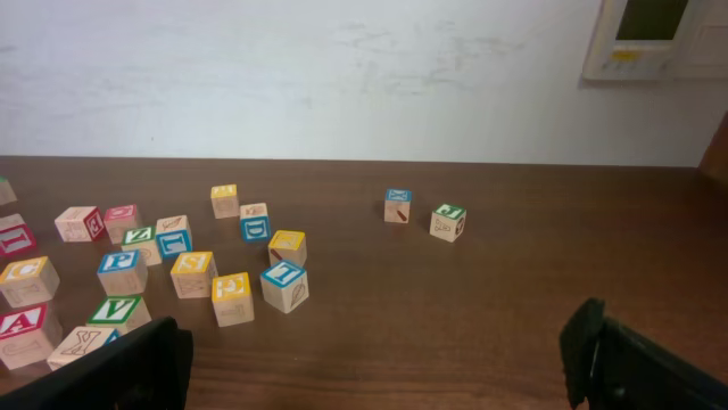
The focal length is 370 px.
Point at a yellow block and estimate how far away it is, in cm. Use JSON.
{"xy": [231, 286], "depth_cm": 31.5}
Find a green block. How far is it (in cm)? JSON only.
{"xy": [115, 311], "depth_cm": 29.0}
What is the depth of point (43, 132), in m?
0.624
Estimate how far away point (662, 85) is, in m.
0.564
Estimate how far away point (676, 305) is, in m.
0.343
